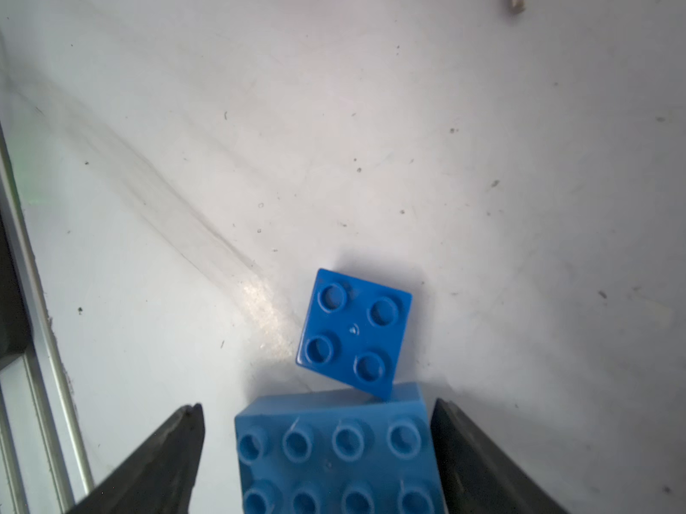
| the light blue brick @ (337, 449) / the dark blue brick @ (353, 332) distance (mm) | 30 |
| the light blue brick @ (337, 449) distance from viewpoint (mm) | 81 |
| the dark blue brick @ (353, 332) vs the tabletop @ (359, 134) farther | tabletop |
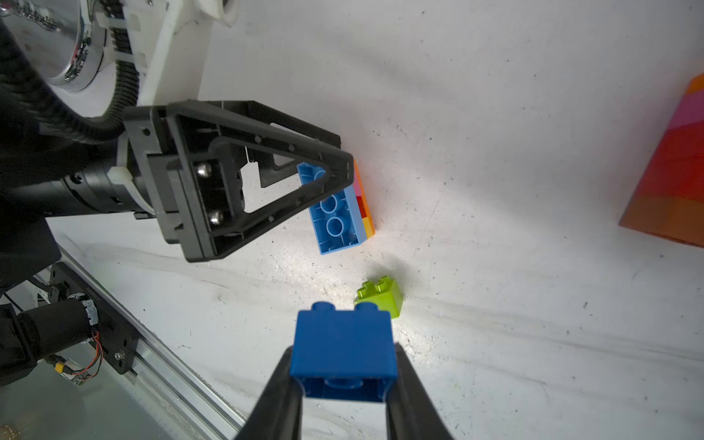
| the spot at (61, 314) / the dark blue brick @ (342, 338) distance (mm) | 450 |
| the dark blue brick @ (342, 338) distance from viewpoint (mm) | 77 |
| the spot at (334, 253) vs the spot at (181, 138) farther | spot at (334, 253) |
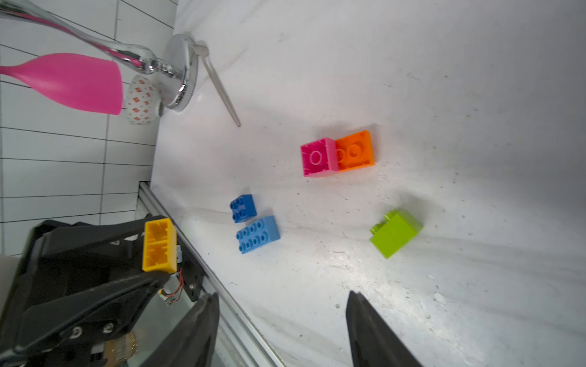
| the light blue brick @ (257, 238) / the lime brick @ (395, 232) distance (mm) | 170 |
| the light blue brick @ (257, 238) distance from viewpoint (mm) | 280 |
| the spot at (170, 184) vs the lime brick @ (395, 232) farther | spot at (170, 184) |
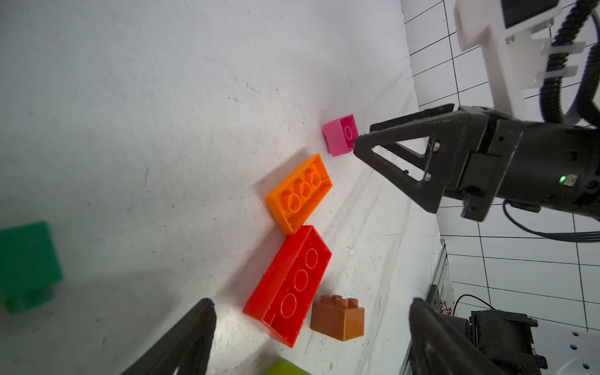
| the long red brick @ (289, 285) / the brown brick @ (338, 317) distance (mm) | 52 |
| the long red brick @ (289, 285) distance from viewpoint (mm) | 136 |
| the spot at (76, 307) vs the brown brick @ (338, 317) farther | brown brick @ (338, 317) |
